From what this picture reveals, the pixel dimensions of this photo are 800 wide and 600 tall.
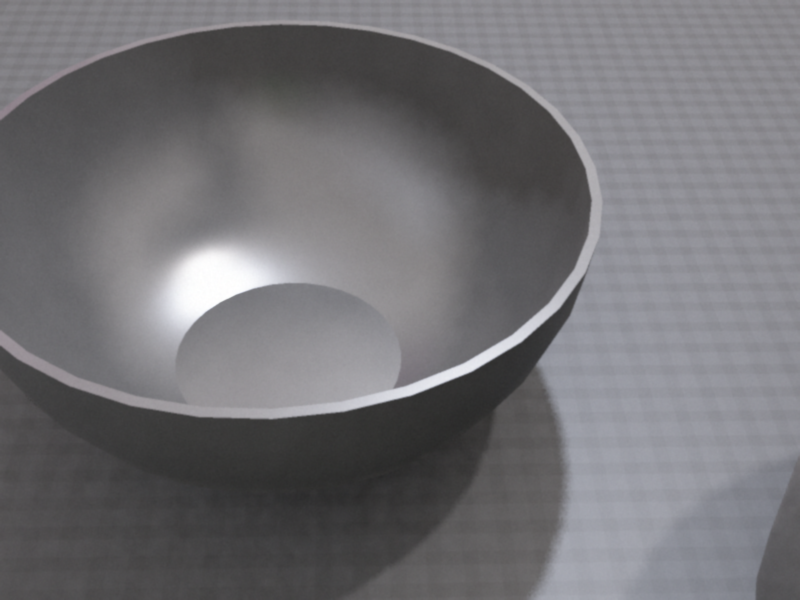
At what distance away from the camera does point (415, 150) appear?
15.24 inches

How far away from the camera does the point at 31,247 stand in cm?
34.1

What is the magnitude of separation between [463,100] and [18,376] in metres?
0.180

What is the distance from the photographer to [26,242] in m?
0.339

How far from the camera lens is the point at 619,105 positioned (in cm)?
49.0

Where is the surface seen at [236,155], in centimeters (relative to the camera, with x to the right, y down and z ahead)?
(-6.0, -5.3, 39.4)

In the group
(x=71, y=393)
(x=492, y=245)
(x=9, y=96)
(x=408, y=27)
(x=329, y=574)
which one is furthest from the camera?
(x=408, y=27)

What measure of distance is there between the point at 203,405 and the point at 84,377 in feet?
0.124

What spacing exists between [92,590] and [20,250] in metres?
0.108

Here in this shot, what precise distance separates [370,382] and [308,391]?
2.1 centimetres

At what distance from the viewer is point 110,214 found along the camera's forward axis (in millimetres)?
371

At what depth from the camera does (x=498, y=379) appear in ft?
0.879

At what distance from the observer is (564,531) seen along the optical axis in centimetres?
31.6

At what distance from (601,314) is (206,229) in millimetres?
146

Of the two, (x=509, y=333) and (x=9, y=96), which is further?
(x=9, y=96)

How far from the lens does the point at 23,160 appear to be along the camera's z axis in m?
0.341

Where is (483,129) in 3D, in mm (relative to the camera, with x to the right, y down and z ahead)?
(29, -58, 369)

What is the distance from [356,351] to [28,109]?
13.1 centimetres

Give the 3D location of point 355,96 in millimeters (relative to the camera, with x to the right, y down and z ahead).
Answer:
(-16, -74, 389)

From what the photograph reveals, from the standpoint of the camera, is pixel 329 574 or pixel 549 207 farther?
pixel 549 207

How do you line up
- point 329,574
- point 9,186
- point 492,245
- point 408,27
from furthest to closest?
point 408,27, point 492,245, point 9,186, point 329,574

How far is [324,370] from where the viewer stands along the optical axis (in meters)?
0.356

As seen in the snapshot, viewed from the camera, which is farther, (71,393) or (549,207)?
(549,207)
